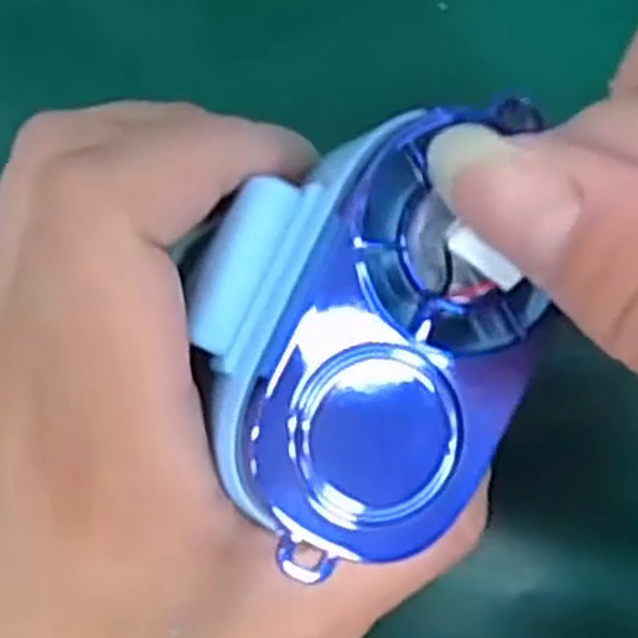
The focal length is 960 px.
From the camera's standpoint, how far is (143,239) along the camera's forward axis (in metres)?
0.13

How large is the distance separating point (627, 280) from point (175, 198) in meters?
0.06

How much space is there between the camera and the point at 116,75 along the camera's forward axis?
275 mm

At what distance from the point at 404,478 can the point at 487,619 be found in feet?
0.46

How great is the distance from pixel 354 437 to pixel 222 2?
6.89 inches

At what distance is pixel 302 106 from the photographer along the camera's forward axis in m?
0.28

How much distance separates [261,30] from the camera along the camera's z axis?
27.6 cm

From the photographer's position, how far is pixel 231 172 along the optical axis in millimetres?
148

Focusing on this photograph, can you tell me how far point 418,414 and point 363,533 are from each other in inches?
0.74

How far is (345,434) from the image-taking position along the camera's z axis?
0.444 ft

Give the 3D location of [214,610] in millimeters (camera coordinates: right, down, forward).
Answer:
(-17, 47, 150)

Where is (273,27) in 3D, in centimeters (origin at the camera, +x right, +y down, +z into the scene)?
(-1.4, -8.0, 27.6)

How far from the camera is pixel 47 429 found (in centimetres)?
13.9

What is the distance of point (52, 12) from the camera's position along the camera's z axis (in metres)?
0.27

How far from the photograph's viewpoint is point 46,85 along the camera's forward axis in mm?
273

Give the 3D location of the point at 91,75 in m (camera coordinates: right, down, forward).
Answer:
(-0.065, -0.068, 0.274)
